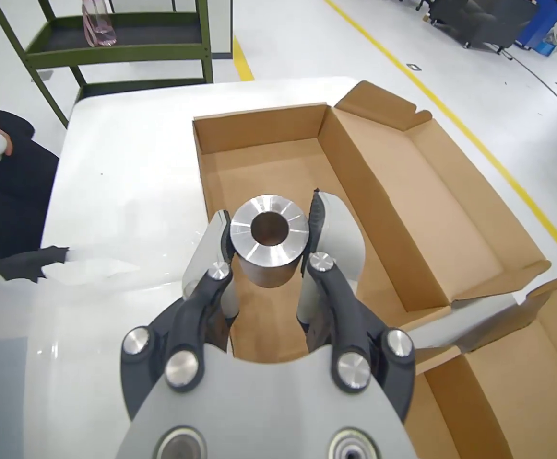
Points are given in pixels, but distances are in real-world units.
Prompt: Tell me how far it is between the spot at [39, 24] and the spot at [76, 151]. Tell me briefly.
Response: Just about 265.7 cm.

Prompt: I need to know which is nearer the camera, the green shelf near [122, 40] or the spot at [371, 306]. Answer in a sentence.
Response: That's the spot at [371, 306].

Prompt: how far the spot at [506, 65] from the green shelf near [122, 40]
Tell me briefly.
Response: Close to 345.6 cm.

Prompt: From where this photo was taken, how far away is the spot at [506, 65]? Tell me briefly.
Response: Roughly 207.5 cm.

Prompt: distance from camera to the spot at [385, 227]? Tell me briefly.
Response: Looks like 28.6 cm.

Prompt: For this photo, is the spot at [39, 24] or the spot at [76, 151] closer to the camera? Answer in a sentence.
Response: The spot at [76, 151] is nearer.

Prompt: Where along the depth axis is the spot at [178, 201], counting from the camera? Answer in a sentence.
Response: The spot at [178, 201] sits about 32.3 cm away.

